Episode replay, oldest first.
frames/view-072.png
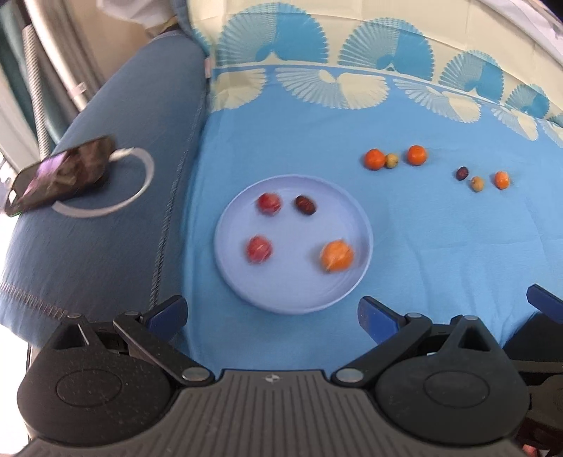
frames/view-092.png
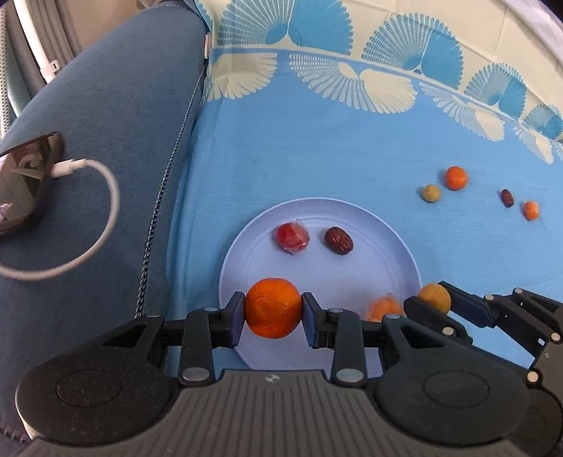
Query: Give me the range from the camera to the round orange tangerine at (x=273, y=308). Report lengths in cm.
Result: 13.2
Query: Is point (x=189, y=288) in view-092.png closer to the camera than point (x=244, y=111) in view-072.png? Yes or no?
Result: Yes.
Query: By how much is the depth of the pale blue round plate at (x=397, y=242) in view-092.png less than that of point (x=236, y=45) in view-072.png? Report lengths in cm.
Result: 22.7
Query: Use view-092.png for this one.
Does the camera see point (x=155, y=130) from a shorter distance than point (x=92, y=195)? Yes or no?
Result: No.
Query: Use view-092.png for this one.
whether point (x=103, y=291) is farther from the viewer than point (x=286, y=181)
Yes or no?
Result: No.
